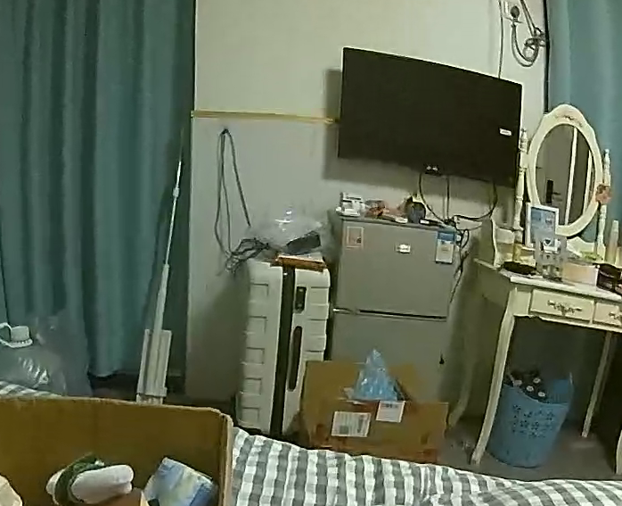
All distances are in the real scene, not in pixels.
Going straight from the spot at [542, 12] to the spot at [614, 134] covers fifty-eight centimetres.
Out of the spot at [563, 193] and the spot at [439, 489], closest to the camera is the spot at [439, 489].
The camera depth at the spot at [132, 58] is two hundred eight centimetres.
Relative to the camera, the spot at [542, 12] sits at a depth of two hundred thirteen centimetres.
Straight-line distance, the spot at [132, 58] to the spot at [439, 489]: two hundred eight centimetres.
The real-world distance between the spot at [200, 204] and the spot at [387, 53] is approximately ninety-six centimetres.
